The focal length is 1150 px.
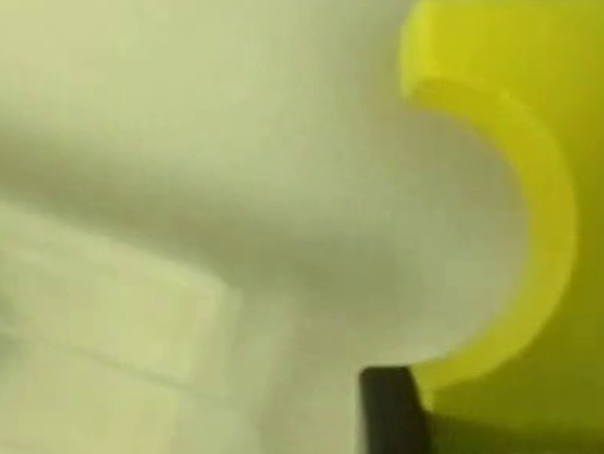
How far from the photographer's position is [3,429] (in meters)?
0.315

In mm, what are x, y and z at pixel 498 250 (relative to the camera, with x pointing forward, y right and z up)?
(286, 49, -6)

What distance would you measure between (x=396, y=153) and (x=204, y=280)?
0.059 metres

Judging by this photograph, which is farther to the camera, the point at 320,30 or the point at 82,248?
the point at 82,248

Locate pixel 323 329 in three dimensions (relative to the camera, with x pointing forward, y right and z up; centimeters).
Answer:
(29.8, 0.6, -2.7)

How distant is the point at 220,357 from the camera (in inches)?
11.92

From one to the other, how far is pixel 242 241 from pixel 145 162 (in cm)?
3.1

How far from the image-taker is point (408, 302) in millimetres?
293

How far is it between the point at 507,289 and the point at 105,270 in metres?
0.102

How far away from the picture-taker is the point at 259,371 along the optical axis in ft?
0.998

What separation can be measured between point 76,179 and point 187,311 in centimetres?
4.5

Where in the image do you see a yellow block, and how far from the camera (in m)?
[600,230], 0.153 m

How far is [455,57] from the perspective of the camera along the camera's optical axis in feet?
0.507

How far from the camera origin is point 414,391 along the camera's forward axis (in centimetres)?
15.4

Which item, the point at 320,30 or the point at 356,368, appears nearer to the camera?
the point at 320,30

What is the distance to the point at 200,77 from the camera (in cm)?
26.9

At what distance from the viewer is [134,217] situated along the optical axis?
0.286 metres
